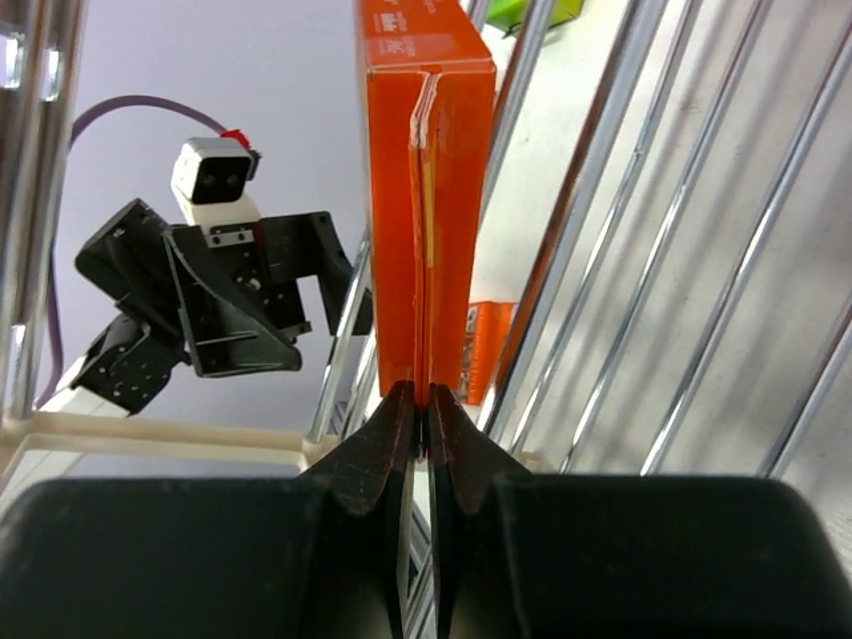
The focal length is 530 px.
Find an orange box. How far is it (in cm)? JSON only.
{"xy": [427, 67], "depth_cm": 9.7}
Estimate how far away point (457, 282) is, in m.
0.121
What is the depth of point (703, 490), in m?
0.033
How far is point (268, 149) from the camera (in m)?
0.761
